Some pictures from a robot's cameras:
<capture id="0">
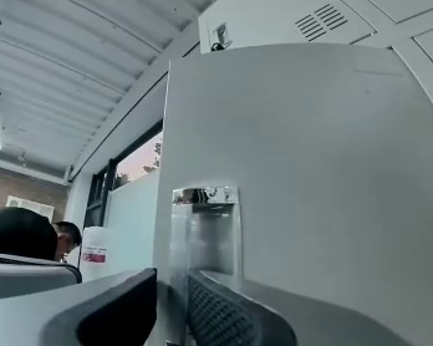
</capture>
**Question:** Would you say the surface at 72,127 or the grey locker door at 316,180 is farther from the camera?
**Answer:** the surface at 72,127

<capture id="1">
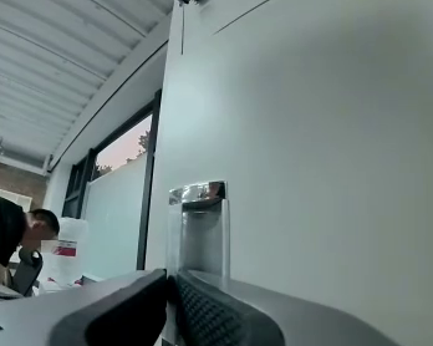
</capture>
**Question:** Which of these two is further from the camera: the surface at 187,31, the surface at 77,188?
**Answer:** the surface at 77,188

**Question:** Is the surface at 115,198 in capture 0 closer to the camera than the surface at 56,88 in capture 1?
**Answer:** no

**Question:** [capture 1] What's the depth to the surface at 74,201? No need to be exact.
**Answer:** 99 in

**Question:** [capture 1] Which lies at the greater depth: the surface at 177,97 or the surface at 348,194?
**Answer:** the surface at 177,97

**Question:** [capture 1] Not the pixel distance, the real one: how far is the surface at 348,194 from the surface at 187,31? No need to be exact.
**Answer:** 11 in

